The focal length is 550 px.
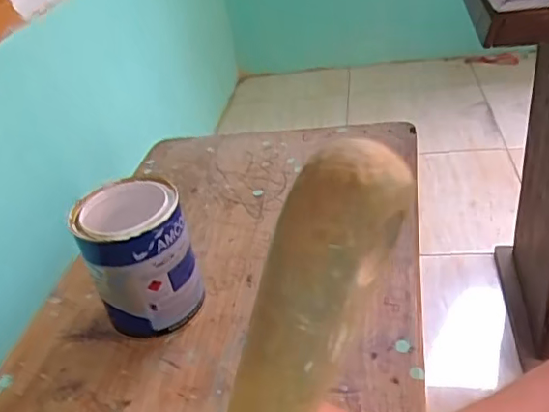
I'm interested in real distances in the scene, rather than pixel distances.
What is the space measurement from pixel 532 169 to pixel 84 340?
0.706 metres

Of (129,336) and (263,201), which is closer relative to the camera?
(129,336)

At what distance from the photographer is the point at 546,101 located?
2.496 ft

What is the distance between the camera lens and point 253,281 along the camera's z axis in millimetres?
583

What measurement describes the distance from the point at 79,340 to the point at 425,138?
1.149 meters

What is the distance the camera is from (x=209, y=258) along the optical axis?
0.628m

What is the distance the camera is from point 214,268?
2.010 feet

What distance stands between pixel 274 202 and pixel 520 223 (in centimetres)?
47.9

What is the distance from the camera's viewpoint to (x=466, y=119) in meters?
1.561

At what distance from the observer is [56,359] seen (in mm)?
535

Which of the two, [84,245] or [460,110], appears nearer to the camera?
[84,245]

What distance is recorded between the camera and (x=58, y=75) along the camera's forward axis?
1511mm

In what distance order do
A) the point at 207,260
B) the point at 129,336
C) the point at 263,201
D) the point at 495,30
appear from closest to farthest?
the point at 495,30
the point at 129,336
the point at 207,260
the point at 263,201

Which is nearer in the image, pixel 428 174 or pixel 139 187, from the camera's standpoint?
pixel 139 187

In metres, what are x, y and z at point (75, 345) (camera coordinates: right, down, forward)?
(-0.194, 0.136, 0.541)

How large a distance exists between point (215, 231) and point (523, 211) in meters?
0.552

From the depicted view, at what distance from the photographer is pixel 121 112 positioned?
5.900ft

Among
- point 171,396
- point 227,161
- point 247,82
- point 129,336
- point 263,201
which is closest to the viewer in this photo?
point 171,396

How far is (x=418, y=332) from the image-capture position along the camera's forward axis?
0.491 metres

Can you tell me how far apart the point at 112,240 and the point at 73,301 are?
0.162m

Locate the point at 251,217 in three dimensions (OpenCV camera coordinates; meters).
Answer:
(-0.028, 0.014, 0.693)

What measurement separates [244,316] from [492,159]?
3.337 ft

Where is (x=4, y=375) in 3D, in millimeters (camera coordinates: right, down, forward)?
(-256, 161, 525)
